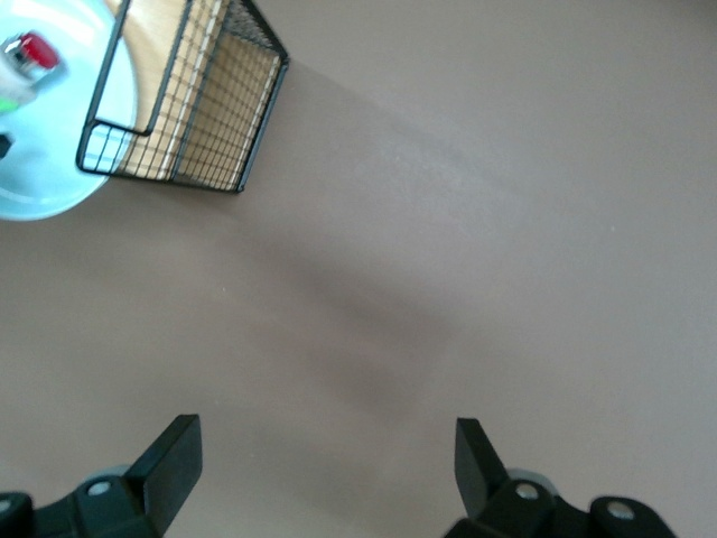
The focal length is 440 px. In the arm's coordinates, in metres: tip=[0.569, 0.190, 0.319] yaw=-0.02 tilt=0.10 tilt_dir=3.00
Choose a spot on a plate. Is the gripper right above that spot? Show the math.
Plate: at (43, 184)
Going straight down, the gripper lands at: (377, 294)
Error right in the image ~ -0.249 m
Error up in the image ~ 0.110 m
Image right, in the arm's axes = (cos(yaw), sin(yaw)) = (cos(-0.02), sin(-0.02)) = (1.000, -0.020)
Image up, in the arm's axes = (-sin(yaw), cos(yaw)) = (0.020, 1.000)
Move = error right * image right + error up * image up = -0.249 * (1.000, -0.020) + 0.110 * (0.020, 1.000) = (-0.247, 0.115) m
Target = tip + move = (0.569, 0.190) + (-0.247, 0.115) = (0.322, 0.305) m
Distance to move = sqrt((-0.247)**2 + 0.115**2) = 0.272 m
Lined up (within 0.02 m)? 0.272 >= 0.02, so no
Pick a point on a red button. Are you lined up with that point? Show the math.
Red button: at (34, 44)
Going straight down, the gripper lands at: (377, 294)
Error right in the image ~ -0.241 m
Error up in the image ~ 0.210 m
Image right, in the arm's axes = (cos(yaw), sin(yaw)) = (cos(-0.02), sin(-0.02)) = (1.000, -0.020)
Image up, in the arm's axes = (-sin(yaw), cos(yaw)) = (0.020, 1.000)
Move = error right * image right + error up * image up = -0.241 * (1.000, -0.020) + 0.210 * (0.020, 1.000) = (-0.237, 0.215) m
Target = tip + move = (0.569, 0.190) + (-0.237, 0.215) = (0.332, 0.405) m
Distance to move = sqrt((-0.237)**2 + 0.215**2) = 0.320 m
Lined up (within 0.02 m)? 0.320 >= 0.02, so no
